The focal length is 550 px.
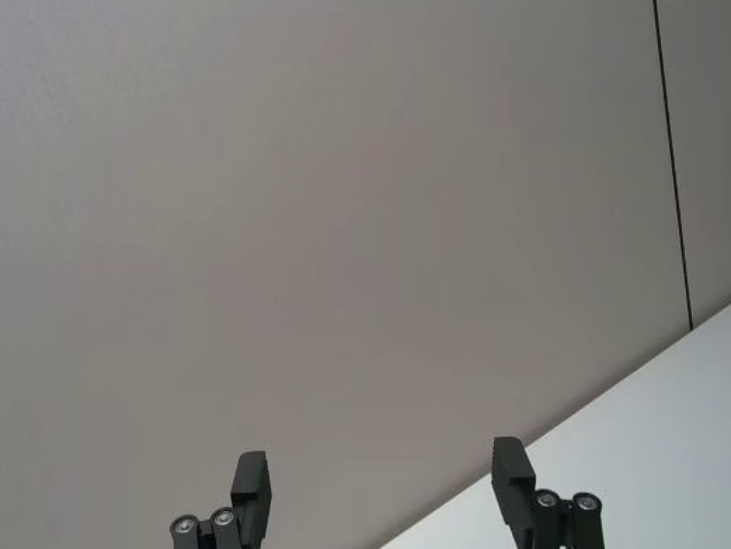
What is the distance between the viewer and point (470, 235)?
0.41 metres

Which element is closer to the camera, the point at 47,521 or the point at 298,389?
the point at 47,521

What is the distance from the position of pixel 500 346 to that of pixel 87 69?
13.39 inches

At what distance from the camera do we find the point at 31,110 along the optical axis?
255mm

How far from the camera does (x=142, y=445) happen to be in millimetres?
311

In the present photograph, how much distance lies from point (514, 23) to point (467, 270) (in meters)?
0.17

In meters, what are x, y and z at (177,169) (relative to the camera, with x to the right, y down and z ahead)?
(-0.101, -0.056, 0.293)

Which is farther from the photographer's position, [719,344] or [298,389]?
[719,344]

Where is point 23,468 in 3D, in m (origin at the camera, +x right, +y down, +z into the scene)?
(-0.180, 0.102, 0.281)

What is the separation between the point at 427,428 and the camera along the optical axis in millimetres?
420

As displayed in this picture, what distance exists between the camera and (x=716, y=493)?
34.6cm

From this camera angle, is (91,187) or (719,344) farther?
(719,344)

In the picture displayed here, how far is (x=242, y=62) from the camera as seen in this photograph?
300 millimetres

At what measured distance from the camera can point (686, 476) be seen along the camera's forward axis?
362 mm

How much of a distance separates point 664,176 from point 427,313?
282 mm

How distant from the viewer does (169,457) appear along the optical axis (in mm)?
320

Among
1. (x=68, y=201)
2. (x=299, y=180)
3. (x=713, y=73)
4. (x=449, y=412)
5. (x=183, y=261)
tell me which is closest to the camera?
(x=68, y=201)

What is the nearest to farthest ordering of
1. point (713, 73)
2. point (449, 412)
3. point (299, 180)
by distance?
point (299, 180) → point (449, 412) → point (713, 73)

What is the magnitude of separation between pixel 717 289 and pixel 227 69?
550 millimetres

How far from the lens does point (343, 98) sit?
1.097 feet

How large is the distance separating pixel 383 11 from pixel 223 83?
111 mm

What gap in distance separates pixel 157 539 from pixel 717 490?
35.0 centimetres

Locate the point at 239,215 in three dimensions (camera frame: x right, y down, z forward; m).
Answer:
(-0.072, -0.034, 0.315)
